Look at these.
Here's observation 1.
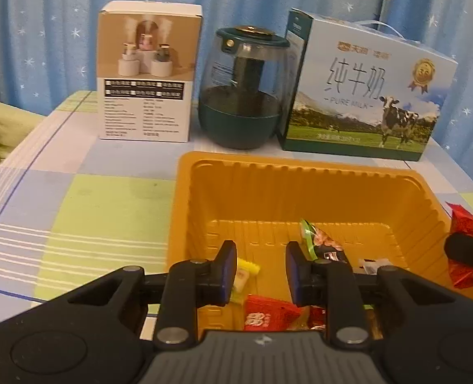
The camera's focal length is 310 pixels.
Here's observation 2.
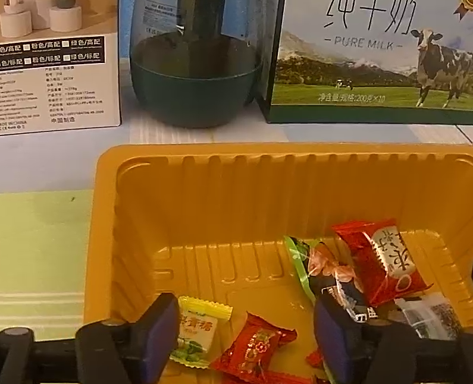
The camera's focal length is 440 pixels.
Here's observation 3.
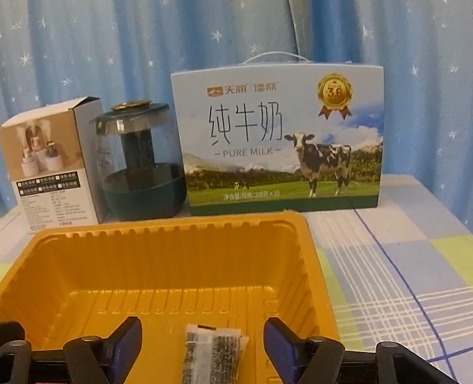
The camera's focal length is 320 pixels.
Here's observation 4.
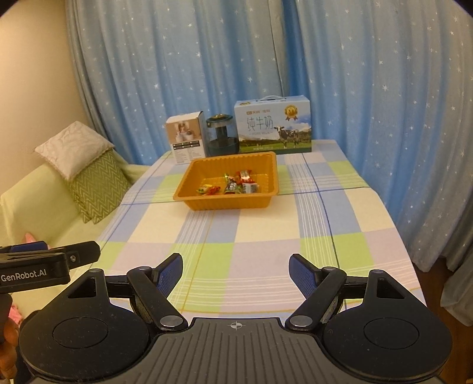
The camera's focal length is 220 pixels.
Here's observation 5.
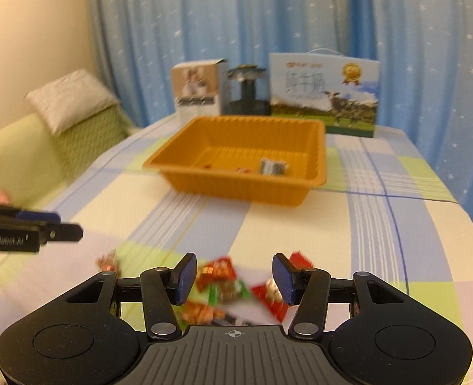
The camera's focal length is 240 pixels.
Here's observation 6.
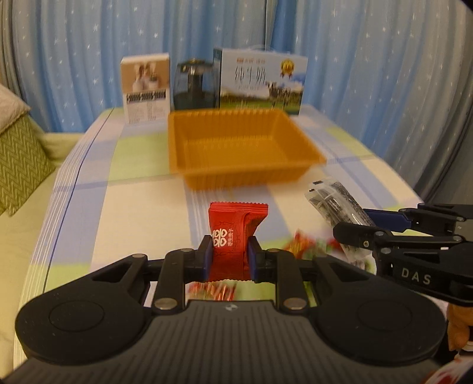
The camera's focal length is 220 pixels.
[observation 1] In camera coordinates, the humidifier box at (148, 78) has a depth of 37.0 centimetres.
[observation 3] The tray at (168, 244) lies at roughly 29.5 centimetres from the camera.
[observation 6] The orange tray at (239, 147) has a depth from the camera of 48.7 centimetres.
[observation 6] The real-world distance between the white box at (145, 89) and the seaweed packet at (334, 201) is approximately 54.2 centimetres.
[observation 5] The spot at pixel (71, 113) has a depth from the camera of 98.2 centimetres.
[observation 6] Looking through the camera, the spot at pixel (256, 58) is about 54.7 centimetres away.
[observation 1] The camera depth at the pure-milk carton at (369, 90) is 40.6 centimetres.
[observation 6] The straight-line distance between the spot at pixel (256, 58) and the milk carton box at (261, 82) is 8.0 centimetres.
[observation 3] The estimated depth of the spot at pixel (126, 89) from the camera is 72.2 centimetres.
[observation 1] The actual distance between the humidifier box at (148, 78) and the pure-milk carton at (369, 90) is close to 31.6 centimetres.
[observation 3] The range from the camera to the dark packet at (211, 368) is 20.3 centimetres.
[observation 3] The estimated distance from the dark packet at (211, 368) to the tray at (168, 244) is 12.6 centimetres.
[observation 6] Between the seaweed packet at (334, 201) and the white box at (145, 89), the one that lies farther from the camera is the white box.
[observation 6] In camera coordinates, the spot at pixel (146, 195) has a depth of 36.2 centimetres.
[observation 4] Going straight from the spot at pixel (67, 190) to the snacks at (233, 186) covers 120.5 centimetres.
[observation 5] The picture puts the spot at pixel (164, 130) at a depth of 68.9 centimetres.
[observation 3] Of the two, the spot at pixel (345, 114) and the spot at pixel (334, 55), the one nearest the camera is the spot at pixel (345, 114).
